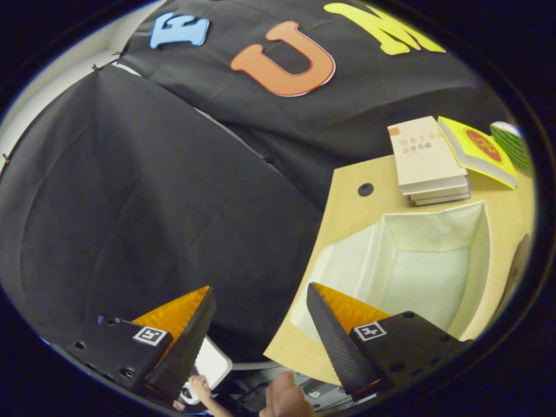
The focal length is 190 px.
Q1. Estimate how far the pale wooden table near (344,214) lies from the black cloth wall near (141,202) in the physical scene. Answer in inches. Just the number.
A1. 28.8

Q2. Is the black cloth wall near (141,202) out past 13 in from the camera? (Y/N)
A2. Y.

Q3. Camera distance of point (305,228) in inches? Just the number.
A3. 37.7

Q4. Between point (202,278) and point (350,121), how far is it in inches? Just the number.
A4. 36.7

